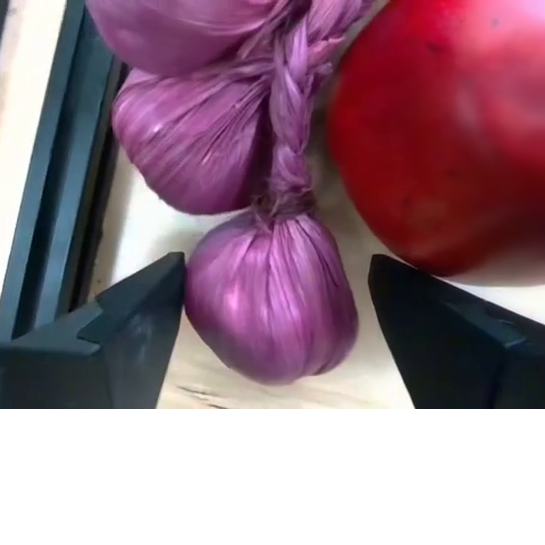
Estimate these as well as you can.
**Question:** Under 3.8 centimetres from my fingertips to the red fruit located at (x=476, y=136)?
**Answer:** Nope

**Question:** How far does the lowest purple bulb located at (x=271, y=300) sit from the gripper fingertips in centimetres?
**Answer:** 2.4 centimetres

